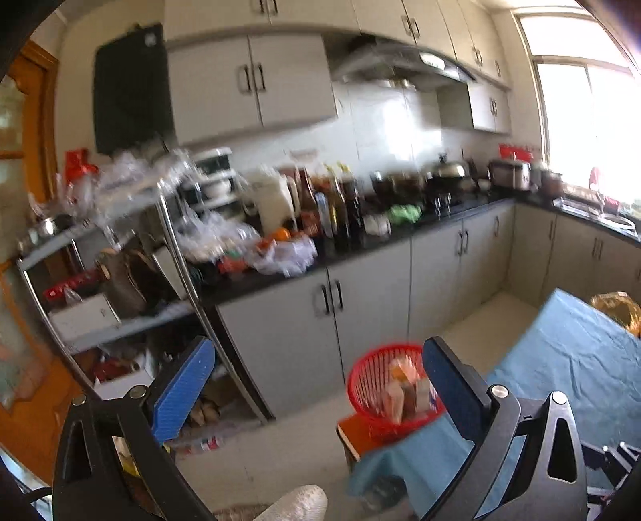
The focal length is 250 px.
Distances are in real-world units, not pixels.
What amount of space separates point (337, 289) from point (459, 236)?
2.357ft

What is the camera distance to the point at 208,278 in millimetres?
744

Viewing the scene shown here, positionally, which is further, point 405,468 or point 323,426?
point 323,426

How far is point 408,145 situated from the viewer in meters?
1.42

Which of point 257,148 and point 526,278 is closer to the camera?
point 257,148

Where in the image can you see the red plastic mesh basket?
(371, 381)

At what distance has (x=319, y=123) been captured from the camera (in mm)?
1022

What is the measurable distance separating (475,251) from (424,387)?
1.11 meters

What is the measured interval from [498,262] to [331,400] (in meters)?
1.44

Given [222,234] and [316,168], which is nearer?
[222,234]

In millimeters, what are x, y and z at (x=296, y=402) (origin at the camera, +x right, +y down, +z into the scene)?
(-110, 650, 1060)

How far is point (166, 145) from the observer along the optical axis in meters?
0.88

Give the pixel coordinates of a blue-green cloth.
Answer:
(577, 361)

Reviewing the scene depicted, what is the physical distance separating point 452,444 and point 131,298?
3.125ft

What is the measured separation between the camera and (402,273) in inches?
39.78

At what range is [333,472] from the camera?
0.78 m

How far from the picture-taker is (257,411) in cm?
98.6

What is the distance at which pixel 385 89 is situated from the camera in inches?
47.70

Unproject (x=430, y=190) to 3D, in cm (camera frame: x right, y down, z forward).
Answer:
(64.2, -44.4, 127.7)

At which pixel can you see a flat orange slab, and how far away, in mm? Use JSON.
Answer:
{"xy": [361, 435], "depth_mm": 470}
